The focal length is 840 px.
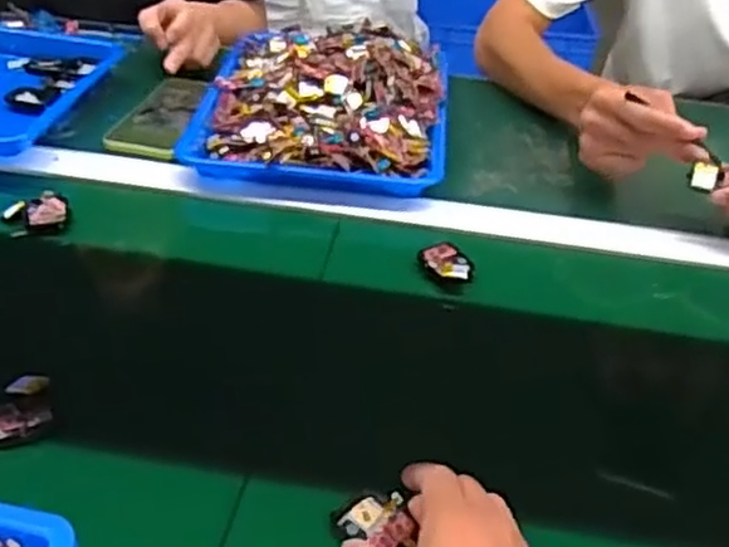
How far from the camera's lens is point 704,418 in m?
1.07

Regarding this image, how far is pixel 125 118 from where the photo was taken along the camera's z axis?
84.7 cm

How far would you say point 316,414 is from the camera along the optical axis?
138.4 cm

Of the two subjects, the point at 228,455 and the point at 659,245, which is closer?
the point at 659,245

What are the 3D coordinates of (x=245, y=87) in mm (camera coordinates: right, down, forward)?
(-118, -184, 844)

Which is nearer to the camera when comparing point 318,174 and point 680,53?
point 318,174

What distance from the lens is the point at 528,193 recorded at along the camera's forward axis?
2.606ft

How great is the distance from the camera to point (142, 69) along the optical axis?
91.8 cm

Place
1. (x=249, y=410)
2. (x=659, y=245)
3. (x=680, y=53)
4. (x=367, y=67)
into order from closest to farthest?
1. (x=659, y=245)
2. (x=367, y=67)
3. (x=680, y=53)
4. (x=249, y=410)

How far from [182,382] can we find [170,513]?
36.10 inches

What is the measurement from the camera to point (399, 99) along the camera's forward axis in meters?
0.83

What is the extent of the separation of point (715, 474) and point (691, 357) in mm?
161

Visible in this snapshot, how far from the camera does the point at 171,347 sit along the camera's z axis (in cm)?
135.1

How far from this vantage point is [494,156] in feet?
2.75

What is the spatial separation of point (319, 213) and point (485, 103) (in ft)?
0.92

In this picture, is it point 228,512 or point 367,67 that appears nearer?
point 228,512

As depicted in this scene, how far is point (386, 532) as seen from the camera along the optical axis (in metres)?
0.48

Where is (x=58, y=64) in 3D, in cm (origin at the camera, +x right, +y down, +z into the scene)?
(-32.2, -21.9, 89.5)

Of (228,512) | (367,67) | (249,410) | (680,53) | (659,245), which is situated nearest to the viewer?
(228,512)

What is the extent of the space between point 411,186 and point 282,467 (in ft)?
2.55

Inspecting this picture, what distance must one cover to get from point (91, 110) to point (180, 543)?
0.52 metres

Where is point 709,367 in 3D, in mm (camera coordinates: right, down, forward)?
(435, 119, 1054)

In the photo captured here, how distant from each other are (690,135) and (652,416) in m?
0.47
